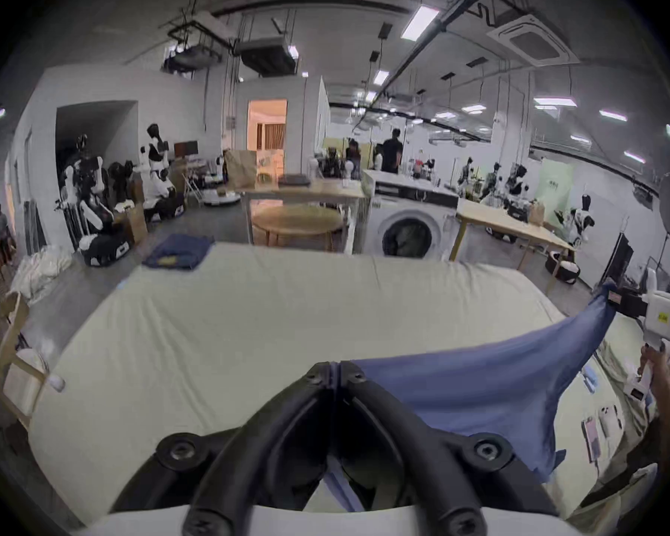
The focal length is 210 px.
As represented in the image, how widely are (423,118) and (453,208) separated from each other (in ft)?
25.626

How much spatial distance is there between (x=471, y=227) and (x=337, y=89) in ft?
21.136

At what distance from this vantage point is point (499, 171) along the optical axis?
381.5 cm

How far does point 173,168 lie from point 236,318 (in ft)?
14.870

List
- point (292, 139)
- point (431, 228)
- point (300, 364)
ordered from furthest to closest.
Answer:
point (292, 139) → point (431, 228) → point (300, 364)

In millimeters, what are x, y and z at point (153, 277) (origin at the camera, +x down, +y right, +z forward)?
(32, -666, 598)

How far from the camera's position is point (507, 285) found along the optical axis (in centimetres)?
81.2

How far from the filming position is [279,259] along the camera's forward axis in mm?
823

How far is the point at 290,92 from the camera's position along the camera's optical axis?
4375 millimetres

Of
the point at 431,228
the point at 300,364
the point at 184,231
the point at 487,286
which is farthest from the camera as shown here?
the point at 184,231

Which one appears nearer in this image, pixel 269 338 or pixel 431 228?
pixel 269 338

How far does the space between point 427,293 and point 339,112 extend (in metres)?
7.949

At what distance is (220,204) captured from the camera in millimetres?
3242

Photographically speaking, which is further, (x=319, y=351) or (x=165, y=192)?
(x=165, y=192)

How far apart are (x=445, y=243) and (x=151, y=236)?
3312 mm

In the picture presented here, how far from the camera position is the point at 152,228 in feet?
7.612

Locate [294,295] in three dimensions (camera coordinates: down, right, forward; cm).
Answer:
(8.6, -12.4, 64.4)

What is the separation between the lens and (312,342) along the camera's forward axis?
0.496 meters

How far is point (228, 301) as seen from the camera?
572 mm

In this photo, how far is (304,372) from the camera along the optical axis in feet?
1.385

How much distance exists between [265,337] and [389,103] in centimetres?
862.1

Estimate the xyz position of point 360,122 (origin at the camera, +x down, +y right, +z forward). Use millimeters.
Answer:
(-5252, 934, 6486)

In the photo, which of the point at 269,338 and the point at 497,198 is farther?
the point at 497,198
